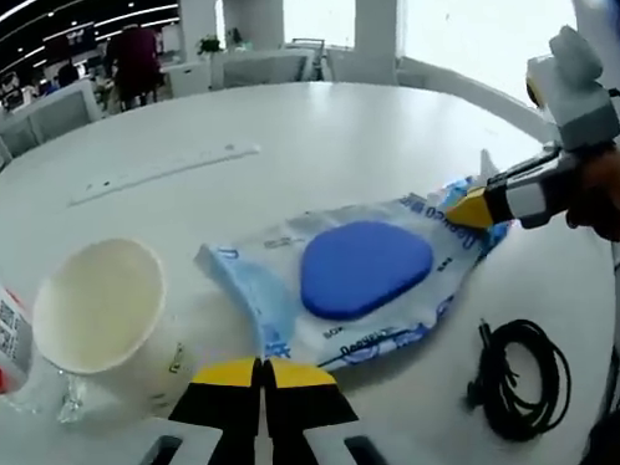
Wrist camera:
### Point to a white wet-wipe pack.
352,281

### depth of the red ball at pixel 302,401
There isn't a red ball in this view.

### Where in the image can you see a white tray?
I'd need a view that shows the white tray, and this one doesn't.

